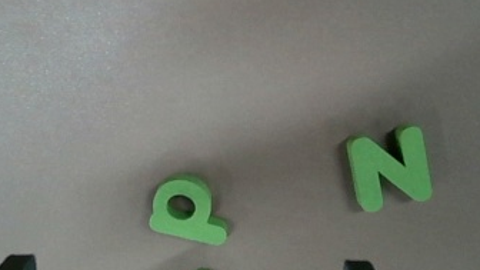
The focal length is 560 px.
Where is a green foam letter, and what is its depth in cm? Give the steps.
Pixel: (373, 163)
Opposite edges: (353, 176), (426, 161)
Size in pixels = √((426 − 353)² + (176 − 161)²) = 75 px
Real size ≈ 3.0 cm
Depth = focal length × real size / size in pixels = 560 × 3.0 / 75 = 22.4 cm
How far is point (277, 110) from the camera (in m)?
0.230
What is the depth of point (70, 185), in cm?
23.5
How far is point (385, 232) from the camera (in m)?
0.235
